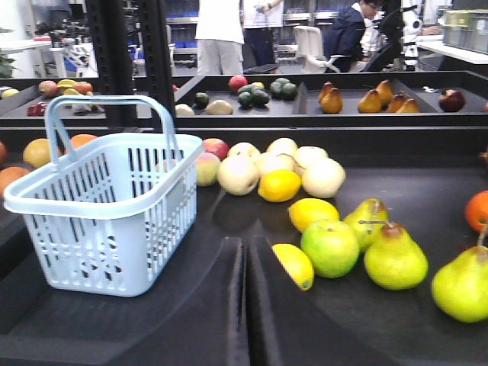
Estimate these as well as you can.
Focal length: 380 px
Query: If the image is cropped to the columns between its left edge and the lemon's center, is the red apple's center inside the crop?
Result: yes
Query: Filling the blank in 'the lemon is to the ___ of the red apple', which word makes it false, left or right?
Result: left
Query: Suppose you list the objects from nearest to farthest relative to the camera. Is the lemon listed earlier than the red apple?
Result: yes
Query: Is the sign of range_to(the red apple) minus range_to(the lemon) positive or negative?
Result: positive
